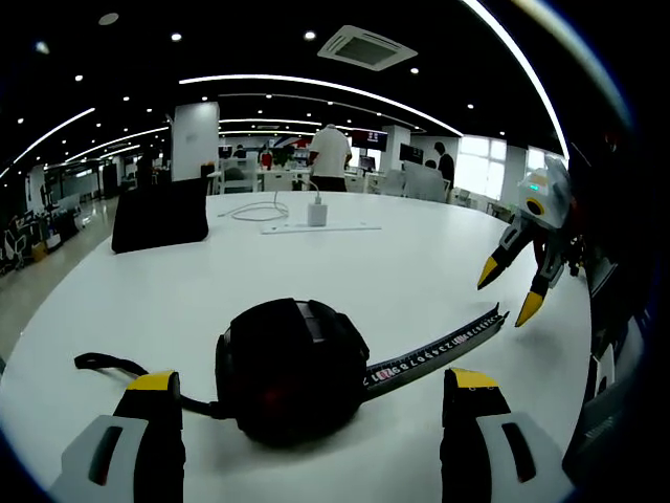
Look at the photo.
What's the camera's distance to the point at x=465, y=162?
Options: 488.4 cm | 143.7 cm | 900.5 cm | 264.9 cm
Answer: 488.4 cm
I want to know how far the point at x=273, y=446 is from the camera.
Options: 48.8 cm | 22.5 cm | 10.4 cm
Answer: 10.4 cm
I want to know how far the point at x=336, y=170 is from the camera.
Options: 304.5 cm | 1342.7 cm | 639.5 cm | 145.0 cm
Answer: 304.5 cm
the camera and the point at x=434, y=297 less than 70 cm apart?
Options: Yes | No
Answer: Yes
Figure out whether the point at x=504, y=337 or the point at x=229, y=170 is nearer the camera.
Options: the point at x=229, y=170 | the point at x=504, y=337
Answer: the point at x=504, y=337
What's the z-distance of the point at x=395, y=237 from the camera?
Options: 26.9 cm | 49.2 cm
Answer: 49.2 cm
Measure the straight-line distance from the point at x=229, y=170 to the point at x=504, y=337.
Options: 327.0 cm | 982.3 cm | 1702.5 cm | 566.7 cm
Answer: 327.0 cm
